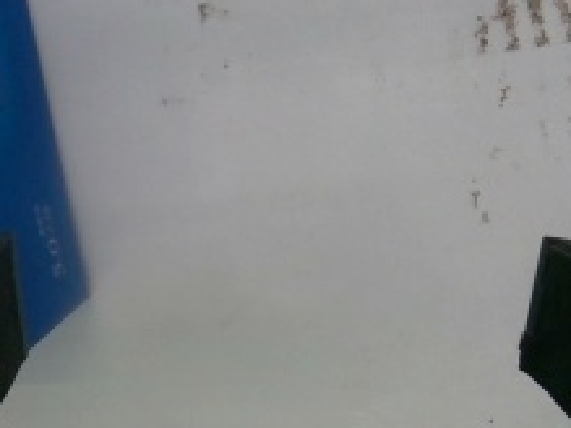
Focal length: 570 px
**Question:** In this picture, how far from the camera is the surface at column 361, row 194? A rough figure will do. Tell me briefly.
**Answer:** 26 centimeters or so.

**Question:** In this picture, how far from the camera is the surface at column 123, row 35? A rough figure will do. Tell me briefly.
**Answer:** 25 centimeters or so.

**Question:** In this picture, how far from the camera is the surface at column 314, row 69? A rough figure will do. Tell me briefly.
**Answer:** 25 centimeters or so.

